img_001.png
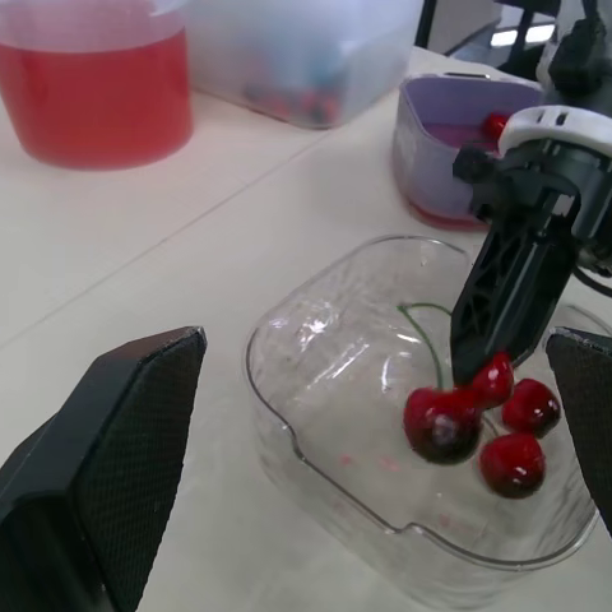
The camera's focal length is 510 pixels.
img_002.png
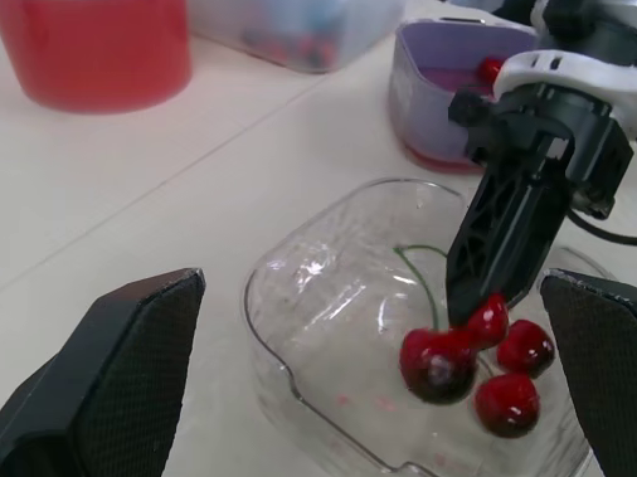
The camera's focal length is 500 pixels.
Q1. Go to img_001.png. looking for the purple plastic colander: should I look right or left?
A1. right

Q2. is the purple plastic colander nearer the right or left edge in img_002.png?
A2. right

